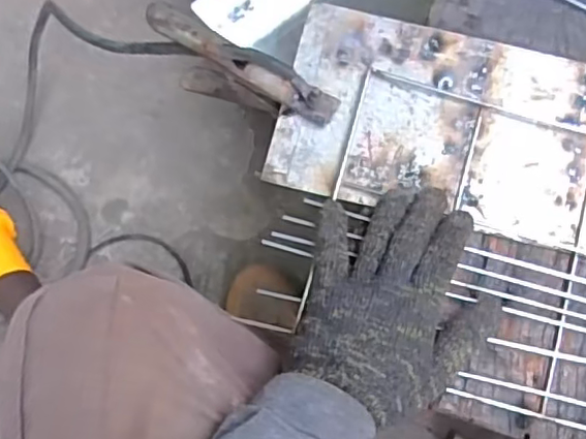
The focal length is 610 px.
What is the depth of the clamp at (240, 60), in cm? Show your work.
Edges: (147, 6), (331, 117)
Physical size ≈ 17.8 cm
Size in the image = √((331 − 147)² + (117 − 6)²) = 215 px
Distance from the camera = focal length × physical size ÷ size in the image = 610 × 17.8 ÷ 215 = 50.5 cm
